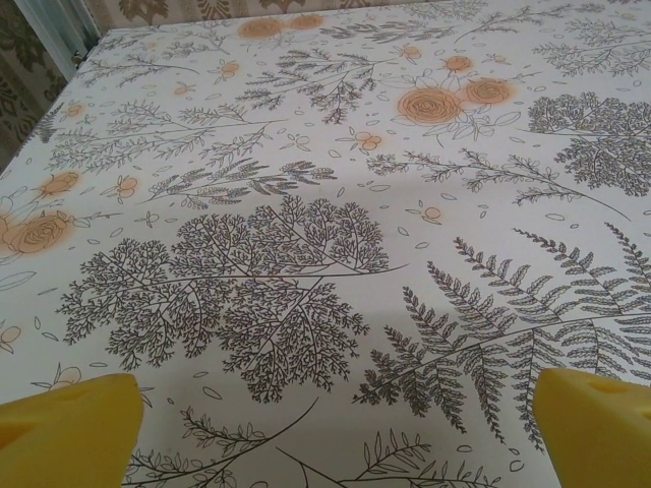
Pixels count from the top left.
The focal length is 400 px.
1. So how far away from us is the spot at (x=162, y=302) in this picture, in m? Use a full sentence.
In this image, the depth of the spot at (x=162, y=302) is roughly 0.182 m.
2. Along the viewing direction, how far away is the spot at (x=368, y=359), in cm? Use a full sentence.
Measured from the camera, the spot at (x=368, y=359) is 15.7 cm away.
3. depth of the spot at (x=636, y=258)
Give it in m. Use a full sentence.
In camera coordinates, the spot at (x=636, y=258) has a depth of 0.174 m.
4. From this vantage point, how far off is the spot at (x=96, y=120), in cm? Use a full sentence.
From the lens, the spot at (x=96, y=120) is about 27.8 cm away.
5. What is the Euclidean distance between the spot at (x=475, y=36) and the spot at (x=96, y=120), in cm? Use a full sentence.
From the spot at (x=475, y=36) to the spot at (x=96, y=120) it is 29.0 cm.
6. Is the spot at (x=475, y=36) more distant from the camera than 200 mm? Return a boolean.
true
